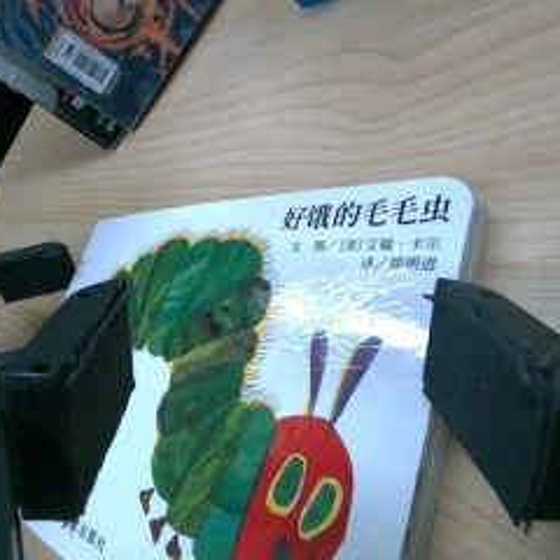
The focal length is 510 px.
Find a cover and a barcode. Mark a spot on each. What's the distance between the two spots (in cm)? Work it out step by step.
Cover: at (269, 460), depth ≈ 10.8 cm
Barcode: at (71, 52), depth ≈ 29.4 cm
Offset in the image plane ≈ 20.0 cm
Depth offset = 29.4 - 10.8 = 18.6 cm
Distance = sqrt(offset in the image plane^2 + depth offset^2) = sqrt(20.0^2 + 18.6^2) = 27.3 cm
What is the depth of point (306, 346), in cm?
11.8
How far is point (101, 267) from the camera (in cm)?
22.9
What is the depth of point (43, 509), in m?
0.070
